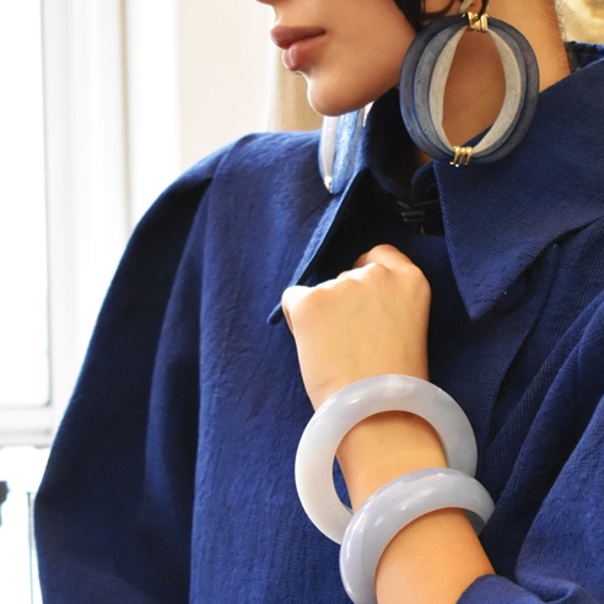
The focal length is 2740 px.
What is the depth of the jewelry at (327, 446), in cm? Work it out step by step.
Edges: (296, 492), (462, 409)
True size: about 9.7 cm
Size in pixels = sqrt((462 - 296)^2 + (492 - 409)^2) = 186 px
Depth = focal length * true size / size in pixels = 2740 * 9.7 / 186 = 142.9 cm
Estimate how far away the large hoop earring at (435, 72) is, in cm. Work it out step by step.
Edges: (467, 12), (467, 164)
True size: about 8.1 cm
Size in pixels = 164 - 12 = 152 px
Depth = focal length * true size / size in pixels = 2740 * 8.1 / 152 = 146.0 cm
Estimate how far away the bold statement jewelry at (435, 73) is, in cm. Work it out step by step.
Edges: (466, 13), (466, 164)
True size: about 8.1 cm
Size in pixels = 164 - 13 = 151 px
Depth = focal length * true size / size in pixels = 2740 * 8.1 / 151 = 147.0 cm
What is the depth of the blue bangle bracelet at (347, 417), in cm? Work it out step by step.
Edges: (297, 494), (464, 411)
True size: about 9.8 cm
Size in pixels = sqrt((464 - 297)^2 + (494 - 411)^2) = 186 px
Depth = focal length * true size / size in pixels = 2740 * 9.8 / 186 = 144.4 cm
